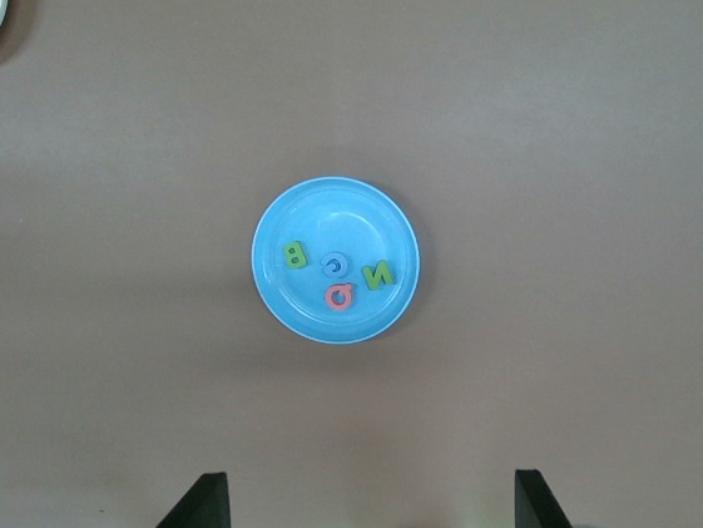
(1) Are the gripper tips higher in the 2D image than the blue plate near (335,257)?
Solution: No
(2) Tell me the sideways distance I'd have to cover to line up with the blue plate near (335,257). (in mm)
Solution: 67 mm left
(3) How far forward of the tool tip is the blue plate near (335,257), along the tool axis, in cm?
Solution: Roughly 42.9 cm
